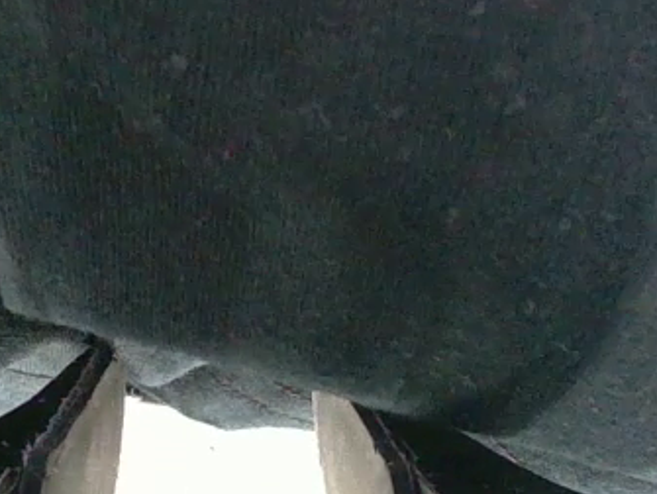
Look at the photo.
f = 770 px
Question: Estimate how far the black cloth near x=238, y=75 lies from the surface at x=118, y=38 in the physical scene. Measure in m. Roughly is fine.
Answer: Around 0.01 meters.

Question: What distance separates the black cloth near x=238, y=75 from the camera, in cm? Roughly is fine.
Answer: Around 6 centimeters.

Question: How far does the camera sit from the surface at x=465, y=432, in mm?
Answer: Around 99 millimeters.

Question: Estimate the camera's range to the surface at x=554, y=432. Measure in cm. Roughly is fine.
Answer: Around 10 centimeters.

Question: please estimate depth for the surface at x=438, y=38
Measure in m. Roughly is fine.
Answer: Around 0.06 meters.

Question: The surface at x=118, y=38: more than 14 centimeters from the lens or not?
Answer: No.

